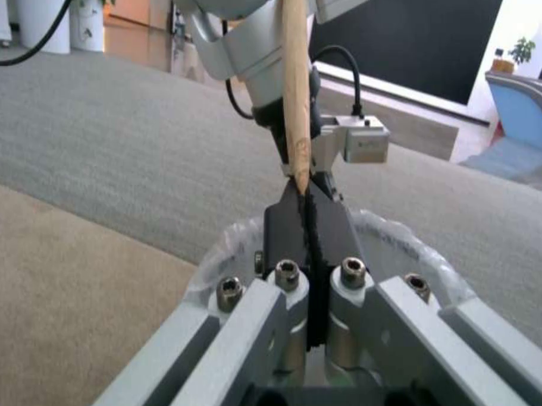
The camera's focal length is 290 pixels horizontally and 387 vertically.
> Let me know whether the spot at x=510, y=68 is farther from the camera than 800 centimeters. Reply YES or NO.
NO
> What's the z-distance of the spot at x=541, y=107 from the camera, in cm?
approx. 304.9 centimeters
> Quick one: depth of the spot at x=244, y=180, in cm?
approx. 128.1 centimeters
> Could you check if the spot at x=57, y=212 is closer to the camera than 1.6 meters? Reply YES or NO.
YES
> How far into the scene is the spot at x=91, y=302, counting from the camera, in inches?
approx. 24.0 inches
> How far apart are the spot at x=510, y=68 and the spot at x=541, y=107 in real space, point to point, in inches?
approx. 19.8 inches
